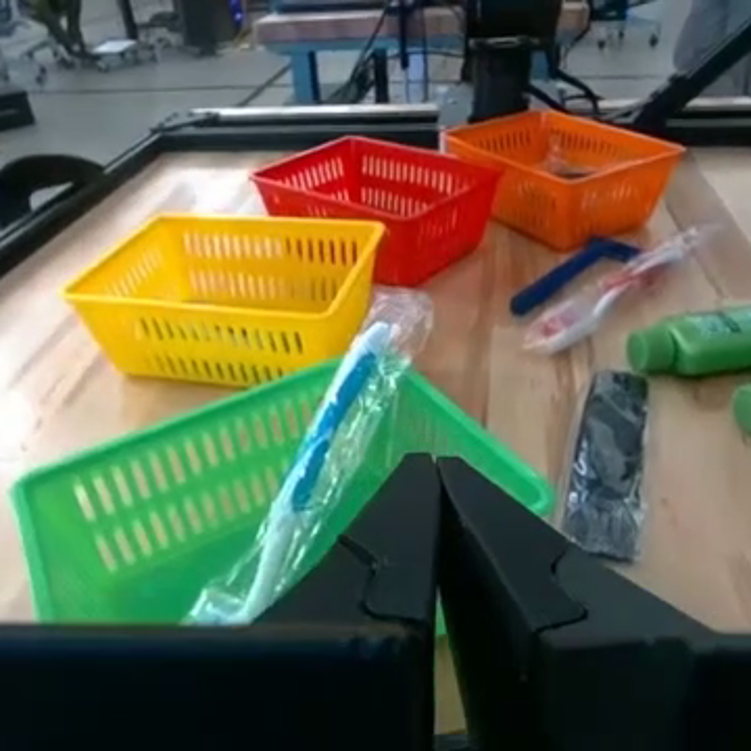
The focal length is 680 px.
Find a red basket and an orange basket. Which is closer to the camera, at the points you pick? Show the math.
Red basket: pixel (361, 178), depth: about 54.7 cm
Orange basket: pixel (562, 207), depth: about 45.9 cm
Depths: 45.9 < 54.7
Closer to the camera: orange basket
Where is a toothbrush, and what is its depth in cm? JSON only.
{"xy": [303, 491], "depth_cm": 24.6}
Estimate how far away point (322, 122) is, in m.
0.759
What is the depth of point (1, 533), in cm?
29.8
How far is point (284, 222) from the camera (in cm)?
41.8
